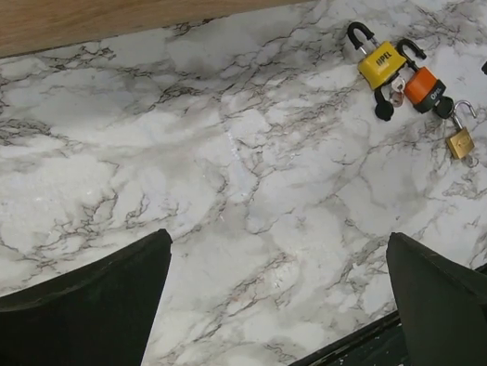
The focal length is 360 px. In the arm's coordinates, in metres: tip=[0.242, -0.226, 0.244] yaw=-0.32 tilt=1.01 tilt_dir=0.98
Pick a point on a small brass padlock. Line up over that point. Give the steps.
Small brass padlock: pixel (461, 144)
Where the gripper would land: (199, 232)
Error right in the image ≈ 0.338 m
Error up in the image ≈ 0.112 m
Image right, in the arm's axes = (cos(yaw), sin(yaw)) = (cos(-0.32), sin(-0.32)) = (0.949, -0.315)
Image up, in the arm's axes = (-sin(yaw), cos(yaw)) = (0.315, 0.949)
Move = error right × image right + error up × image up = 0.338 × (0.949, -0.315) + 0.112 × (0.315, 0.949) = (0.356, 0.000) m
Goal = tip + move = (0.242, -0.226) + (0.356, 0.000) = (0.598, -0.226) m
Distance to move = √(0.356² + 0.000²) = 0.356 m
Lined up to begin with (within 0.02 m)? 0.356 ≥ 0.02, so no
